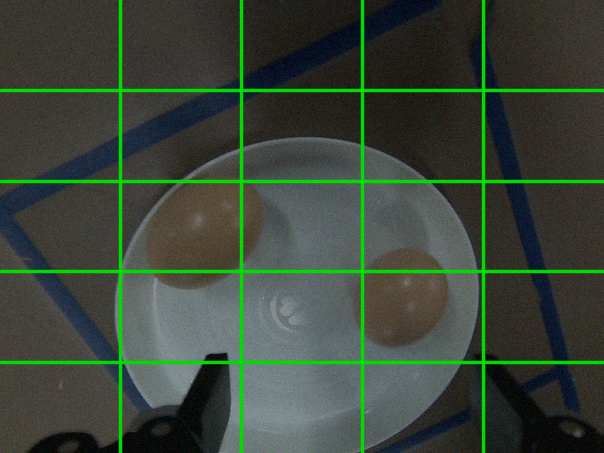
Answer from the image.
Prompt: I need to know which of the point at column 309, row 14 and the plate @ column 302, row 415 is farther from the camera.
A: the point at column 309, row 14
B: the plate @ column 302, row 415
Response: B: the plate @ column 302, row 415

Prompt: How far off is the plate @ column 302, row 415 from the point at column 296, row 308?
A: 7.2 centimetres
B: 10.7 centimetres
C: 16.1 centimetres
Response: A: 7.2 centimetres

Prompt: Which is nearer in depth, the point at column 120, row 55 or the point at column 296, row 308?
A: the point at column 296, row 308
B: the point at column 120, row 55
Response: B: the point at column 120, row 55

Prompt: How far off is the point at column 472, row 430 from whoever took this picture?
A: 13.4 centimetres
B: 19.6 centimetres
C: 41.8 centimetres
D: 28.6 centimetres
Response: D: 28.6 centimetres

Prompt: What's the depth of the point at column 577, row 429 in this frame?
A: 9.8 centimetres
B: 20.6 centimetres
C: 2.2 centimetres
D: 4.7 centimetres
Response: A: 9.8 centimetres

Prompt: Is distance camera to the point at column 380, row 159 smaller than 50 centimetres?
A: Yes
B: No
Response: A: Yes

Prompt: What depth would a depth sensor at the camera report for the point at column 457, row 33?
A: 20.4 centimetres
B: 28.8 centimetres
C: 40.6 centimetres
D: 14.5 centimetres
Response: A: 20.4 centimetres

